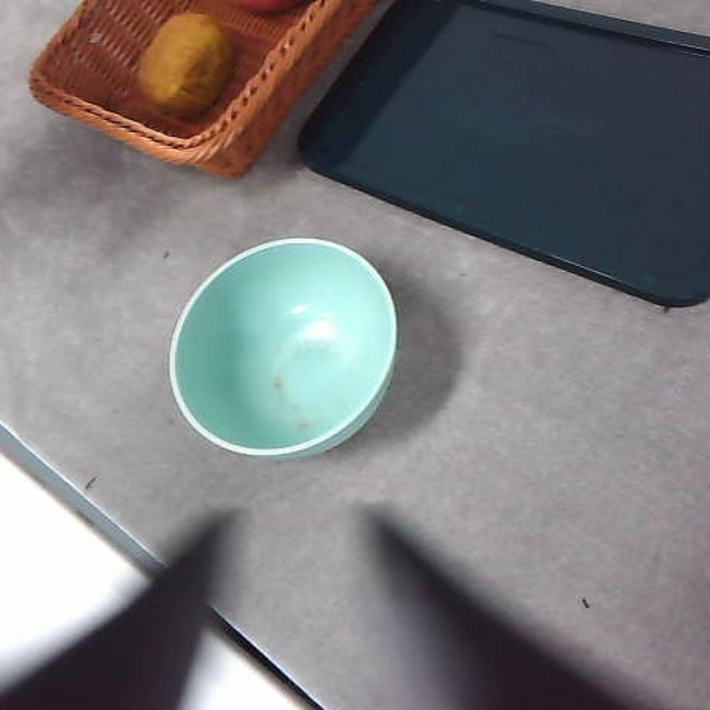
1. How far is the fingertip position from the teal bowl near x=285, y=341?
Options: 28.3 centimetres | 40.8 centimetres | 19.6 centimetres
28.3 centimetres
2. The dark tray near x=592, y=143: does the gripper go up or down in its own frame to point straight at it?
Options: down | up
up
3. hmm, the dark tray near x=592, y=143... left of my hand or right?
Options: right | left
right
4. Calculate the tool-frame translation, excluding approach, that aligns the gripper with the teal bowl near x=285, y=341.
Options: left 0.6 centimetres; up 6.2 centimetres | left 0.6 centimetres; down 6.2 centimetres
left 0.6 centimetres; down 6.2 centimetres
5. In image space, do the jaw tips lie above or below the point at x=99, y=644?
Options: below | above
above
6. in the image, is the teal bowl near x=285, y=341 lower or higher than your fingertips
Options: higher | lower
higher
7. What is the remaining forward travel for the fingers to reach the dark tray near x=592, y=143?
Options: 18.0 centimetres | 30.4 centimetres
30.4 centimetres
